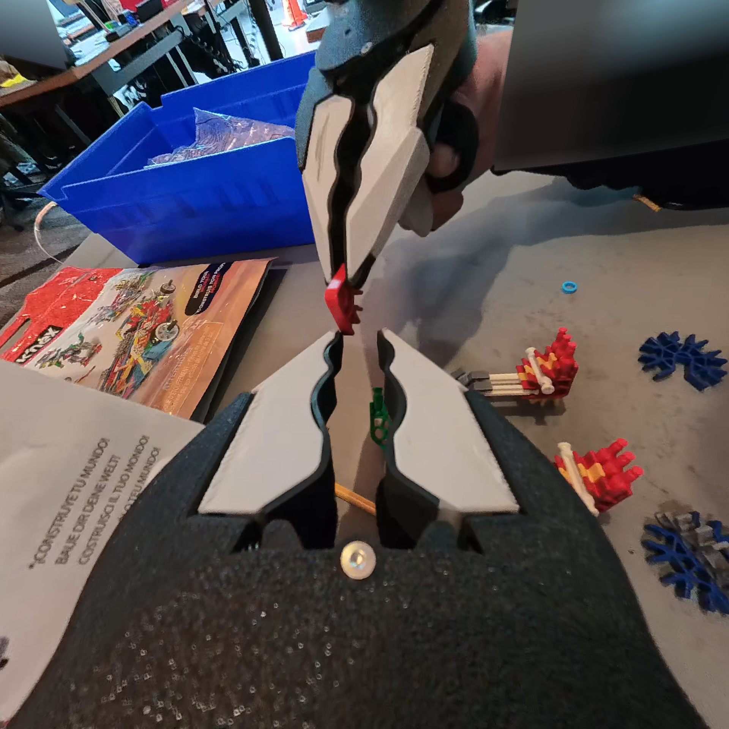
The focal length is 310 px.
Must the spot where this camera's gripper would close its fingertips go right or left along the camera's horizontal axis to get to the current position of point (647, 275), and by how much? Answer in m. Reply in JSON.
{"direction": "right", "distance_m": 0.202}

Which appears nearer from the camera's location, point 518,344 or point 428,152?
point 428,152

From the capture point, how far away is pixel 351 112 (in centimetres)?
14.5

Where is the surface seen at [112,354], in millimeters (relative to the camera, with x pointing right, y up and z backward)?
(-245, 10, -297)

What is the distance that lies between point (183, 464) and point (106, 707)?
41 mm

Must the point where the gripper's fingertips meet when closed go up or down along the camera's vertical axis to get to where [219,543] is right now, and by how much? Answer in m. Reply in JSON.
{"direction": "down", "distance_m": 0.049}

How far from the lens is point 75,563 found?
6.9 cm

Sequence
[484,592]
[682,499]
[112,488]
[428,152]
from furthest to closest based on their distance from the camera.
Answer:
[682,499] → [428,152] → [112,488] → [484,592]

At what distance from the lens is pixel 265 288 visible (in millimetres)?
308

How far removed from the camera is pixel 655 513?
14.8cm

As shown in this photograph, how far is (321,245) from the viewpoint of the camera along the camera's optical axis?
140 millimetres

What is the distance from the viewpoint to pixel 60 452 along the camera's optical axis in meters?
0.072

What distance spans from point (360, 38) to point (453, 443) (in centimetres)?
19.2

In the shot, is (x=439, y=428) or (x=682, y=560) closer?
(x=439, y=428)

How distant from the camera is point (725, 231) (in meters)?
0.222

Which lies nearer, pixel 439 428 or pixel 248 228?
pixel 439 428

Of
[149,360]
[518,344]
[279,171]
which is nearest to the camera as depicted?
[518,344]

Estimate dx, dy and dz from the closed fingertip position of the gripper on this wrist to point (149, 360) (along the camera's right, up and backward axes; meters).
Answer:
(-0.194, -0.012, -0.124)

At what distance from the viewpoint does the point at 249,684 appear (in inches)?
1.54

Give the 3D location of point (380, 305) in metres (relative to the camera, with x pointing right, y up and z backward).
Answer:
(0.014, 0.051, -0.261)

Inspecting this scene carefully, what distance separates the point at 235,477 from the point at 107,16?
9.102 ft

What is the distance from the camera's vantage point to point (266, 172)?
10.14 inches

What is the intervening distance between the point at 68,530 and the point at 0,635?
0.060 ft

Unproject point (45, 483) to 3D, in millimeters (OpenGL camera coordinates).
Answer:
(-71, -27, -68)

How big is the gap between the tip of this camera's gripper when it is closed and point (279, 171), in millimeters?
193

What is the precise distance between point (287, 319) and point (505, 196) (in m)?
0.241

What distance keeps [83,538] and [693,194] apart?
0.387 m
